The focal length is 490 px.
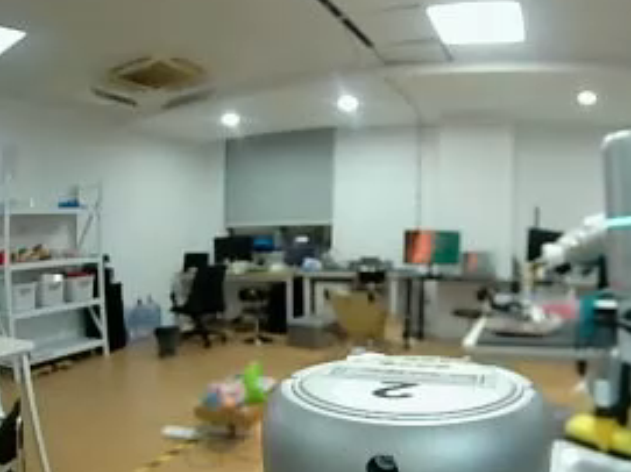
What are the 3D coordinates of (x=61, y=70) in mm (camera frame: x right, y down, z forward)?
(-2238, -1485, 3723)

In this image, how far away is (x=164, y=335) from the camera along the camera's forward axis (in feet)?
15.556

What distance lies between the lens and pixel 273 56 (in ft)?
12.865

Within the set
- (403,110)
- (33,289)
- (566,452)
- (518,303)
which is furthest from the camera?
(403,110)

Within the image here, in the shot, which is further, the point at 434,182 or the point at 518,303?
the point at 434,182

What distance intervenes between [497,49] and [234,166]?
372.2cm

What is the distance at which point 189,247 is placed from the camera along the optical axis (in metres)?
6.102

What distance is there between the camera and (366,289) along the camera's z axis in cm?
496.8

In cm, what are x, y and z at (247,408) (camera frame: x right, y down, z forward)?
(-39.6, 93.2, 260.1)

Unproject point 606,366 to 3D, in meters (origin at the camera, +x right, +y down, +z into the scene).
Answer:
(0.343, 0.149, 0.497)

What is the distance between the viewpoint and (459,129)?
503.7cm

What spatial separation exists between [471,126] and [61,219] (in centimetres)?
437.0

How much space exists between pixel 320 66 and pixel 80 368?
3.414 m

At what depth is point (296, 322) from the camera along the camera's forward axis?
5.063m

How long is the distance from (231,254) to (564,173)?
3991 mm

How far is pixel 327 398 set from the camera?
0.075m

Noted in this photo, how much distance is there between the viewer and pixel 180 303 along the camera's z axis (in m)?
5.611

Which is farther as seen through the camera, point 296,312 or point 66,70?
point 296,312

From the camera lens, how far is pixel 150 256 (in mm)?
5582

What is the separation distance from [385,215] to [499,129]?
5.121 feet

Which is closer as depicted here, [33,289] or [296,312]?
[33,289]

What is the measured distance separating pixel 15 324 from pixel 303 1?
12.027 feet

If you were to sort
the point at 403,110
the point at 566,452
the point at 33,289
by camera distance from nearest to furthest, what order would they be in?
the point at 566,452 → the point at 33,289 → the point at 403,110
